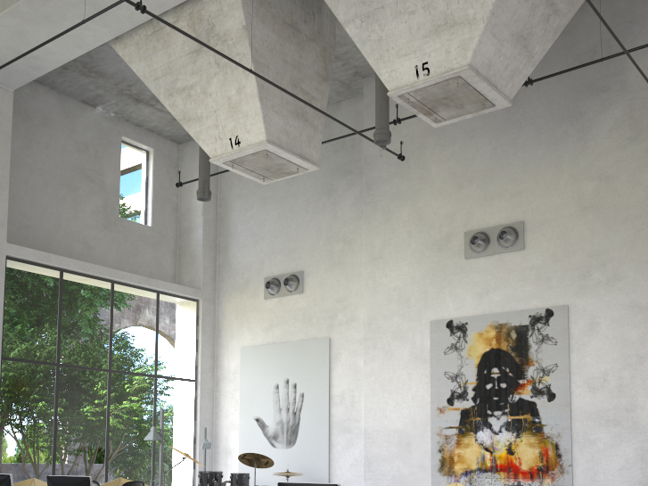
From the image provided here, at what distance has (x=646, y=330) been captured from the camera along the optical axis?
11.1m

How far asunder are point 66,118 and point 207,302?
4.59 meters

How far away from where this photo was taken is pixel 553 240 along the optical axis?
12327 mm

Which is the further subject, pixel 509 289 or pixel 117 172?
pixel 117 172

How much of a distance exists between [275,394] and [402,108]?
19.5 ft

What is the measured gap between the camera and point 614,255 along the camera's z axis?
11.7 meters

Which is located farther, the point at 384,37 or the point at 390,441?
the point at 390,441

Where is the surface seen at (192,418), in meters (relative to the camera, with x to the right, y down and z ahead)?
(-6.29, 8.34, 36.66)

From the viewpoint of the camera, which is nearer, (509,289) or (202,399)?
(509,289)

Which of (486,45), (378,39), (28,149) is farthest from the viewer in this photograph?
(28,149)

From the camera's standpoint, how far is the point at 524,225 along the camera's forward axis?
12.7 metres

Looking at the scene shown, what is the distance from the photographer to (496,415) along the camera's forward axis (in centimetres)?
1214

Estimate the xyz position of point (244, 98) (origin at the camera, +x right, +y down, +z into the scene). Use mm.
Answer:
(-1097, -1949, 11280)

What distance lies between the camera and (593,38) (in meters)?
12.8

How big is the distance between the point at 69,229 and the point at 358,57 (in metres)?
6.34

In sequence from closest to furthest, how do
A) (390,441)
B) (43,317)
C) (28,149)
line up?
(390,441), (28,149), (43,317)

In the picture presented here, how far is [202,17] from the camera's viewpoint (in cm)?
1159

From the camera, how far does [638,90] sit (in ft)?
39.7

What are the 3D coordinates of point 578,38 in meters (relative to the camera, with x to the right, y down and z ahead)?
(3.91, -3.08, 12.91)

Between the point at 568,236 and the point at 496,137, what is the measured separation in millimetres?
2169

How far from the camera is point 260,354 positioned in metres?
16.0

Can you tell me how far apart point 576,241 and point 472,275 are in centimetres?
173

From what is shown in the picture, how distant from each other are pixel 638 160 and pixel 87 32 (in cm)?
833
